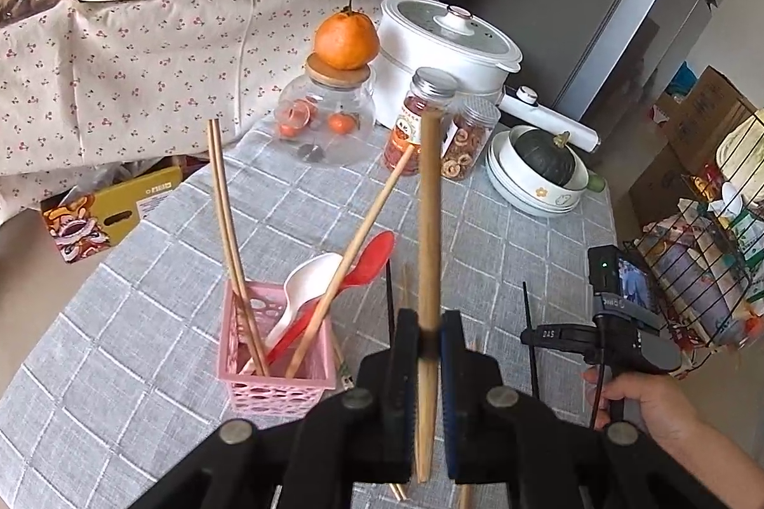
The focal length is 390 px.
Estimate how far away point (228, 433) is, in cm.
6.1
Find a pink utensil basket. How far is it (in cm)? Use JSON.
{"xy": [274, 395], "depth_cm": 24.3}
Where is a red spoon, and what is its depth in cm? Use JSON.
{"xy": [376, 252], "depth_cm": 25.5}
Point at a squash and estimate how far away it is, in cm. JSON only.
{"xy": [545, 152], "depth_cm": 54.1}
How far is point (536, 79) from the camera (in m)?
0.851
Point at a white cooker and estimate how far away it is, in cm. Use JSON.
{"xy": [418, 32], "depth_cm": 48.0}
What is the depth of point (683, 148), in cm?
104.1
